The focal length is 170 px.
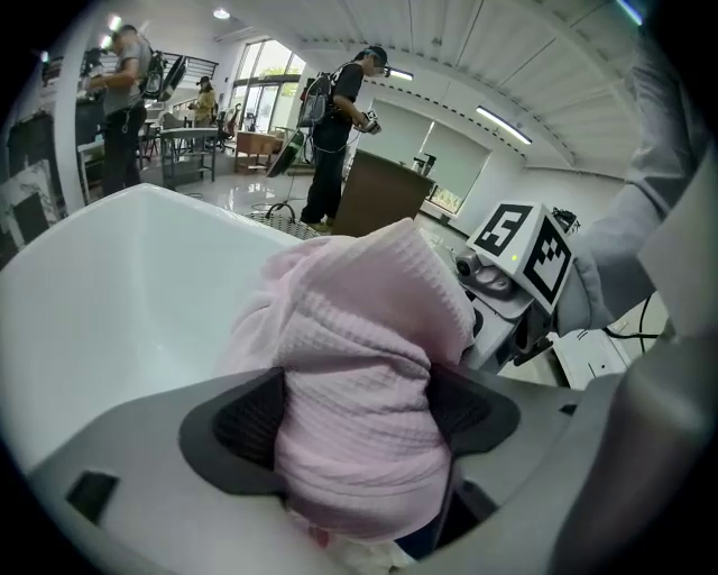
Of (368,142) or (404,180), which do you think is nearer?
(404,180)

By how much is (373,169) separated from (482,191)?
4947 millimetres

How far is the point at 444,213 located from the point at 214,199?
517.5 cm

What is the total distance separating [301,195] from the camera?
2222 mm

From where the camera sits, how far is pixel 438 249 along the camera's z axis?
2713mm

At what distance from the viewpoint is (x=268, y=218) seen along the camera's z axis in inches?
24.61

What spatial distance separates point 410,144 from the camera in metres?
3.677

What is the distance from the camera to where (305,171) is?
3441mm

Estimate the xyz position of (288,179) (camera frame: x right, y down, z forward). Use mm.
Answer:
(-1346, -2076, 2773)

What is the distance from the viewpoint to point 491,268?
0.134 meters

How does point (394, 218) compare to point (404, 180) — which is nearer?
point (404, 180)

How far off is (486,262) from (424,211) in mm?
5243

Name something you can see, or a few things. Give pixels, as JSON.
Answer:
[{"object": "cloth", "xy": [360, 382]}]

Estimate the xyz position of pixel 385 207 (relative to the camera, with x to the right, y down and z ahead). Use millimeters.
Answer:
(157, -490, 965)

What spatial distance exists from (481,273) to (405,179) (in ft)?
3.036

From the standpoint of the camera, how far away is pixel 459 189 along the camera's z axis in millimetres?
4030

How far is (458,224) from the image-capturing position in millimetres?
4472
